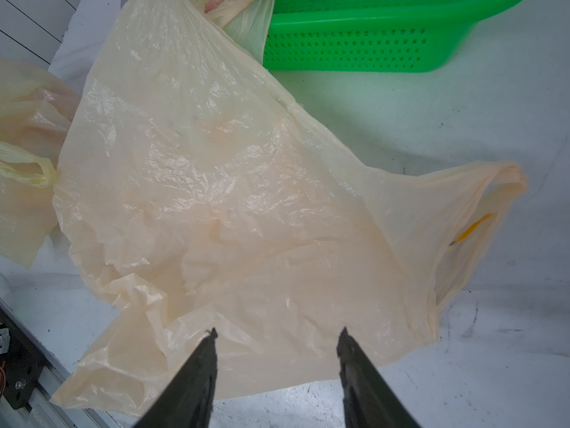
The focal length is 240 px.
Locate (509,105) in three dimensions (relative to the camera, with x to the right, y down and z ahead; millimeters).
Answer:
(206, -93, 225)

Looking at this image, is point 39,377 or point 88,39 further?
point 88,39

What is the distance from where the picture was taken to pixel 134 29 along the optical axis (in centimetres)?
19.9

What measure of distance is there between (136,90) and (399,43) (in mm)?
238

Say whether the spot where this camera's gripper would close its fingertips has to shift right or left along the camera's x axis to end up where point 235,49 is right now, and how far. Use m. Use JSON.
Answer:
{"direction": "left", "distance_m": 0.036}

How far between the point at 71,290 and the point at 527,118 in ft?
1.911

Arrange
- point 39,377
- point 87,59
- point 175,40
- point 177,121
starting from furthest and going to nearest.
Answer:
point 87,59 → point 39,377 → point 177,121 → point 175,40

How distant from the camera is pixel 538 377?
0.184 m

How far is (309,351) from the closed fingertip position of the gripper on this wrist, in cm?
13.2

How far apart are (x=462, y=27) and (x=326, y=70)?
0.131 metres

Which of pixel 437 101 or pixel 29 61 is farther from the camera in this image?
pixel 29 61

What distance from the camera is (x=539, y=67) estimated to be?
0.224 meters

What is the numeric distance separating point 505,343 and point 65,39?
33.63 inches

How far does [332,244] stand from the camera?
0.223m

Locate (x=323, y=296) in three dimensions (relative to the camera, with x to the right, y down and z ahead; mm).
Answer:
(34, 69, 217)

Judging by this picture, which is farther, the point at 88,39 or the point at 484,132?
the point at 88,39

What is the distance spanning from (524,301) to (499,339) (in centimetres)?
3.4

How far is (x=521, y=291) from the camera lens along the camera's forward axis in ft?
0.648

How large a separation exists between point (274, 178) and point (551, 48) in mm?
275

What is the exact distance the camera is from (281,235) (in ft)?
0.767

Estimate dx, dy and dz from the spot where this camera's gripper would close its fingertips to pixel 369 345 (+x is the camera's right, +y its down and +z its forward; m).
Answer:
(0.075, 0.054, 0.111)

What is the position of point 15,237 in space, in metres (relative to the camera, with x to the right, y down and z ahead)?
(-0.371, 0.030, 0.317)

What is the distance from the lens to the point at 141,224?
25.7cm

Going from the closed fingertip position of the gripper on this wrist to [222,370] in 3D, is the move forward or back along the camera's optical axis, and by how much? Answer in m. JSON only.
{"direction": "forward", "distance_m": 0.117}

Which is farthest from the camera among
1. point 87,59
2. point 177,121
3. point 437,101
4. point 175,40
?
point 87,59

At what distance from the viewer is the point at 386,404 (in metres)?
0.062

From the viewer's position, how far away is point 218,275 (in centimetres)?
24.2
